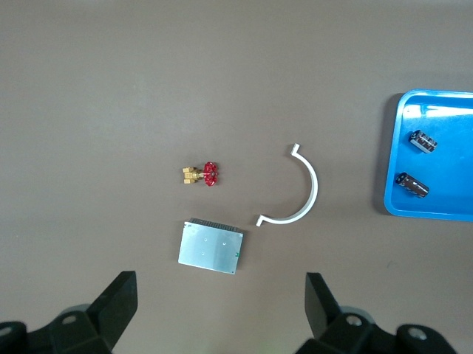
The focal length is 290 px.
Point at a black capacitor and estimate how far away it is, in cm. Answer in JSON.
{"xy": [406, 181], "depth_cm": 59.7}
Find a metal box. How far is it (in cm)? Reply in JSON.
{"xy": [211, 245], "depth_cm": 62.7}
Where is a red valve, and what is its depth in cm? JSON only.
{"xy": [211, 171], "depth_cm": 60.1}
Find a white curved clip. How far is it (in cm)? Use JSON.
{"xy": [284, 220], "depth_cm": 62.7}
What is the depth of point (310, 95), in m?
0.607
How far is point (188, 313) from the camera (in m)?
0.693
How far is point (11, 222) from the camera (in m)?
0.678
